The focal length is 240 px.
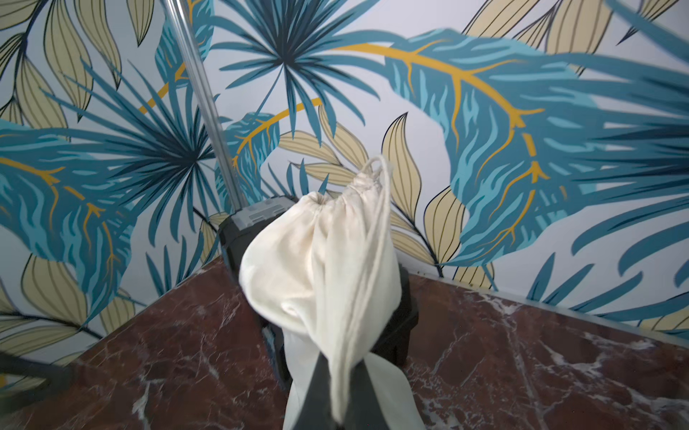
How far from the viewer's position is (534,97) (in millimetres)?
377

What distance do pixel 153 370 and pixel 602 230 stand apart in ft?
2.702

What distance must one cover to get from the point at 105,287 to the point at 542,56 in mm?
963

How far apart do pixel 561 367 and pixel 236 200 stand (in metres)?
0.877

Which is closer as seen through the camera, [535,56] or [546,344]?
[535,56]

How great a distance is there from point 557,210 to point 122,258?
3.080 ft

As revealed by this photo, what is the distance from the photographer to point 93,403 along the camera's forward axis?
411 mm

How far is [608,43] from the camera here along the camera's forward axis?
0.321 m

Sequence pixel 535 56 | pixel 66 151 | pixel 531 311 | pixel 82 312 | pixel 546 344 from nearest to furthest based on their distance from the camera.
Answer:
pixel 535 56, pixel 546 344, pixel 531 311, pixel 66 151, pixel 82 312

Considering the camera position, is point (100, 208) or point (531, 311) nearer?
point (531, 311)

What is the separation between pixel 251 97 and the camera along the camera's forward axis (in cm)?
64.6

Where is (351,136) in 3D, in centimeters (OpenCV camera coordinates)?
(3.0, -16.0, 55.4)

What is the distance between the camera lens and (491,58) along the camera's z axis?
0.383 meters

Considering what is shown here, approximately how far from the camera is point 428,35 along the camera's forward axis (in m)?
0.411

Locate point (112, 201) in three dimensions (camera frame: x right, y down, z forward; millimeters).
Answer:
(-529, -21, 566)

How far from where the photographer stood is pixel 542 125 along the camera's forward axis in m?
0.387

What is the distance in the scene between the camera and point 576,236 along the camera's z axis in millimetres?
423

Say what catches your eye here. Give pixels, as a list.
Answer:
- thin cord [376, 238]
